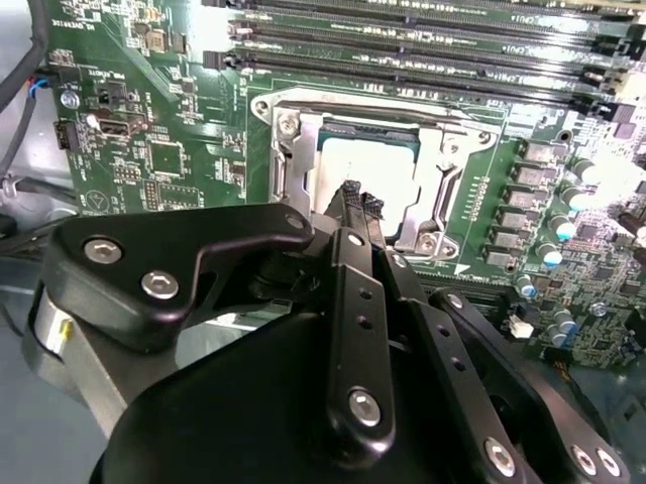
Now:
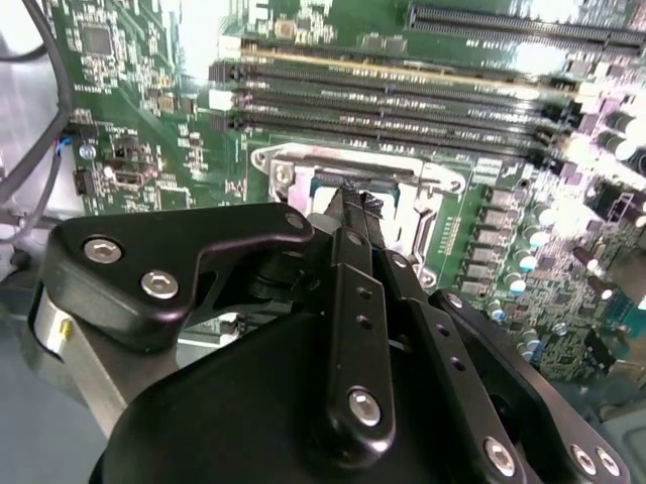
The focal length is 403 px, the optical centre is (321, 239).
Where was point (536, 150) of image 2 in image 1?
[582, 94]
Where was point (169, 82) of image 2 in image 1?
[158, 14]
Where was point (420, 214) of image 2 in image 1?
[443, 171]
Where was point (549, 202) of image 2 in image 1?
[594, 158]
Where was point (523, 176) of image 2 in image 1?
[564, 127]
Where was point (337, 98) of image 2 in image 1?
[350, 31]
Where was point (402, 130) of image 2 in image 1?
[424, 71]
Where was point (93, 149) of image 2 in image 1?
[76, 97]
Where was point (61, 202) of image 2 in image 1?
[44, 159]
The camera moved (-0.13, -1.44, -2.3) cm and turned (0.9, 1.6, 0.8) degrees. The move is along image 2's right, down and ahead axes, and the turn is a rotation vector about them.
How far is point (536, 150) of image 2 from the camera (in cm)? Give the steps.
Match in image 1: (582, 94)
Lens distortion: small
Without the rotation = (582, 94) rotated by (-0.9, -1.6, -0.8) degrees = (563, 100)
Disparity in y = 100 − 150 = -50 px
Pixels from centre = 100 − 239 = -139 px
Depth = (focal length × move down − pixels from centre × move ahead) / disparity = (403 × (-1.44) − (-139) × (-2.3)) / (-50) = (-580.32 − 319.7) / (-50) = -900.02 / (-50) = 18.0 cm
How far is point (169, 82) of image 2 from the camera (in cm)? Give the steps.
Match in image 1: (158, 14)
Lens distortion: small
Without the rotation = (158, 14) rotated by (-0.9, -1.6, -0.8) degrees = (143, 22)
Disparity in y = 22 − 82 = -60 px
Pixels from centre = 22 − 239 = -217 px
Depth = (focal length × move down − pixels from centre × move ahead) / disparity = (403 × (-1.44) − (-217) × (-2.3)) / (-60) = (-580.32 − 499.1) / (-60) = -1079.42 / (-60) = 18.0 cm
